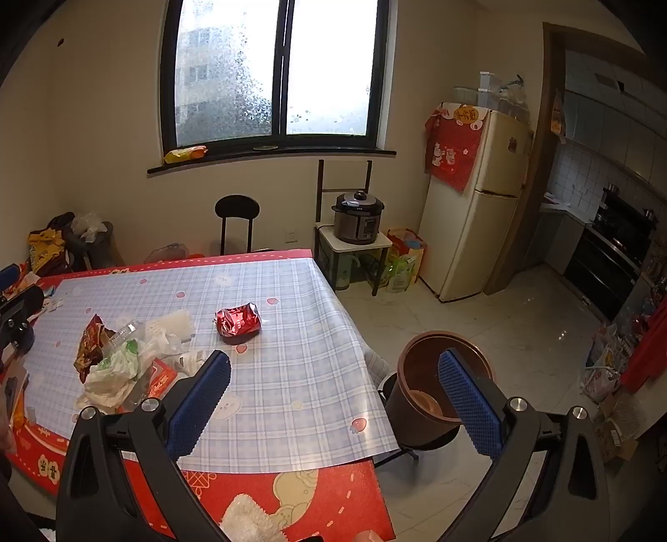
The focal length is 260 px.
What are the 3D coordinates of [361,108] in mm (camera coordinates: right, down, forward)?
(202, -1163, 1480)

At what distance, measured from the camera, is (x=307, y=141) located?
4.841ft

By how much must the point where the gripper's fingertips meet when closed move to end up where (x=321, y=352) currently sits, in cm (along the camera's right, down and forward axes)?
(-2.3, 11.6, 37.5)

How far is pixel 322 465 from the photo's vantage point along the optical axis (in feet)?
1.07

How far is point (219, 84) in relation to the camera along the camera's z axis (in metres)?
1.07

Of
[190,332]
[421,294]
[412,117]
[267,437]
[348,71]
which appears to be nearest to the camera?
[267,437]

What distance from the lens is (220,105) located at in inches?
45.31

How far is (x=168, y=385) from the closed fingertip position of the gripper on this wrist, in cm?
31.1

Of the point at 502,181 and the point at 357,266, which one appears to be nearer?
the point at 502,181

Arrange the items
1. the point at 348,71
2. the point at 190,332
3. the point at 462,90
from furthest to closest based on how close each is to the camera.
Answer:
the point at 348,71 > the point at 462,90 > the point at 190,332

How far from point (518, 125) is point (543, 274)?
205.3cm

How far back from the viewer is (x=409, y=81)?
1.28 m

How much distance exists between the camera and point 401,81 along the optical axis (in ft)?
4.17

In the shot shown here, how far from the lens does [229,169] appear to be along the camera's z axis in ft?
4.27

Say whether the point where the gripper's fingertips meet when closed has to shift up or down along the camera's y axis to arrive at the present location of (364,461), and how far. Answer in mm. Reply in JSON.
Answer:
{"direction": "down", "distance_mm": 257}

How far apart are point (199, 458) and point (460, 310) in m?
1.83

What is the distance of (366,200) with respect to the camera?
1.38m

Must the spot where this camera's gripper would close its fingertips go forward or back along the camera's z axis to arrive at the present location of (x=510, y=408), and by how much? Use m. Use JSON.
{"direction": "back", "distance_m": 0.066}

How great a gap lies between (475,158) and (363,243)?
2.803 feet

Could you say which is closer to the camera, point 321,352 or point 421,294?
point 321,352

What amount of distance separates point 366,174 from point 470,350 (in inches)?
54.01

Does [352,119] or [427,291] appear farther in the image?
[427,291]

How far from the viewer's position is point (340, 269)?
5.587ft

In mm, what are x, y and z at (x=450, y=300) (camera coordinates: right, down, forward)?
(880, 173, 1768)

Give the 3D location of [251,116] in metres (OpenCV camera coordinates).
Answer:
(-0.488, -0.971, 1.269)

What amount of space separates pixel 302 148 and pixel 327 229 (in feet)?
1.76

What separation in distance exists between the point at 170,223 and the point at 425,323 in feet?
5.73
